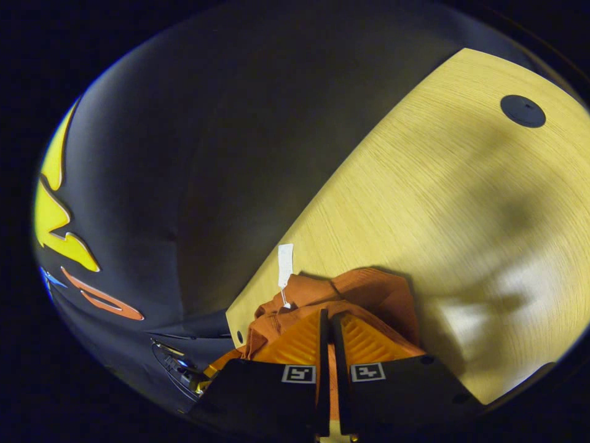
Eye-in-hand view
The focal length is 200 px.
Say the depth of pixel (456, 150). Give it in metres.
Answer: 0.141 metres
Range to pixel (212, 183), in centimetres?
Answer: 20.3 centimetres
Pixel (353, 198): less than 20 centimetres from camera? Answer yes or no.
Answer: no
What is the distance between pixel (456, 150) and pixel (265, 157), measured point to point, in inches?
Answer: 8.2 inches
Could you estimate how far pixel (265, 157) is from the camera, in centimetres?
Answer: 20.6 centimetres
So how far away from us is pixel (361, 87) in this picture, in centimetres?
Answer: 16.0 centimetres
